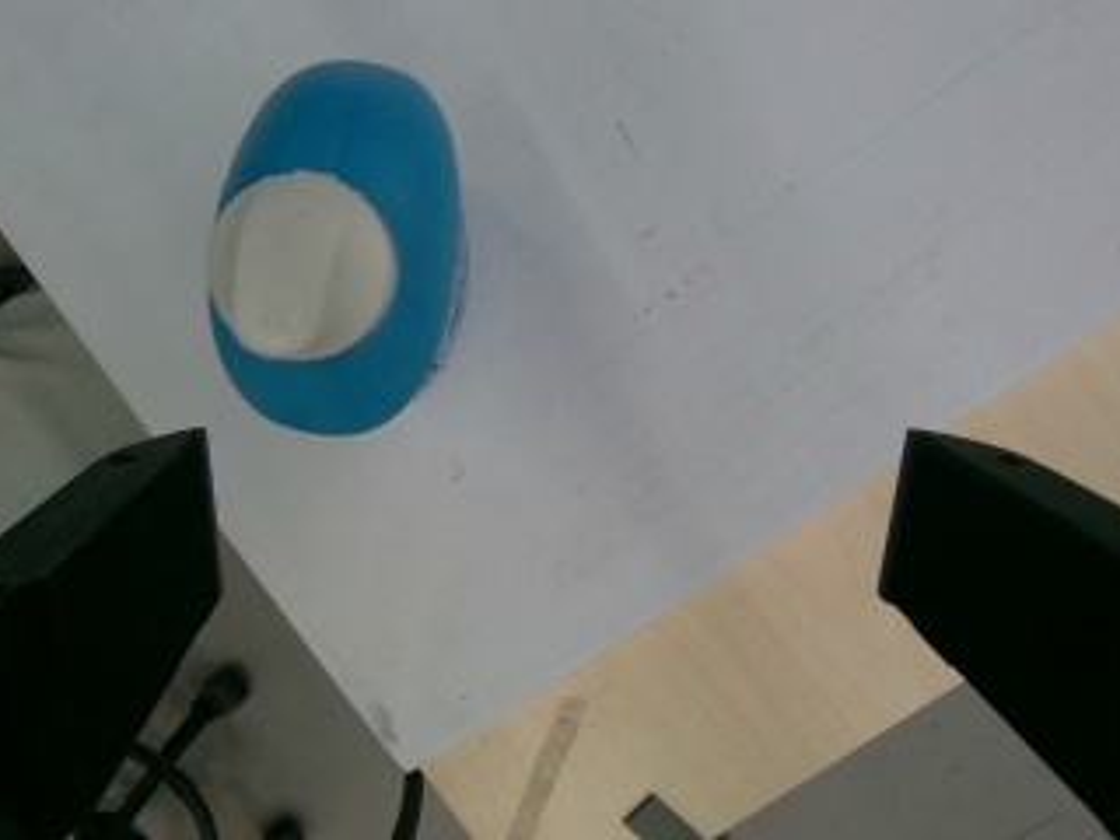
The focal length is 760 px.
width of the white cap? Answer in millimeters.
30mm
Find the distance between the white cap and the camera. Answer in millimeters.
123mm
